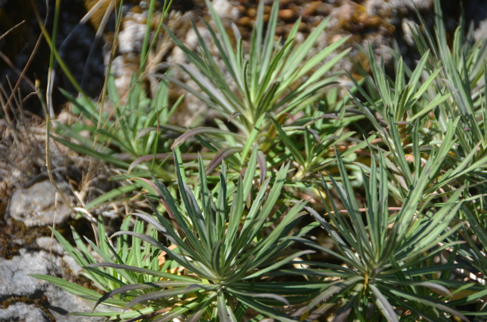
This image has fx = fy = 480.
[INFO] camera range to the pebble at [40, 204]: 25.6 cm
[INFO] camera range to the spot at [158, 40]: 30.1 cm
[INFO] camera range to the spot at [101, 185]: 26.9 cm
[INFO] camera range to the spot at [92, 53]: 29.9 cm
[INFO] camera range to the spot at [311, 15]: 30.8 cm
